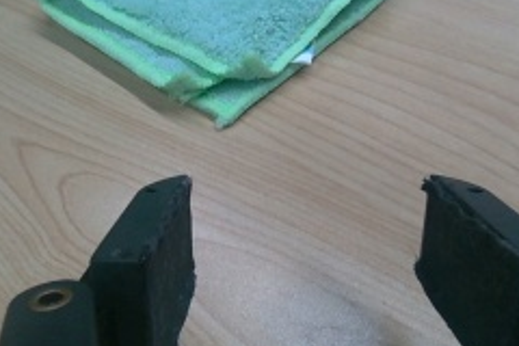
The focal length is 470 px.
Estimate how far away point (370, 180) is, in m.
0.15
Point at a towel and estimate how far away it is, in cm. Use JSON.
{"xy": [213, 5], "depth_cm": 20.0}
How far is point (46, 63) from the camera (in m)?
0.21
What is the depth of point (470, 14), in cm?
21.4
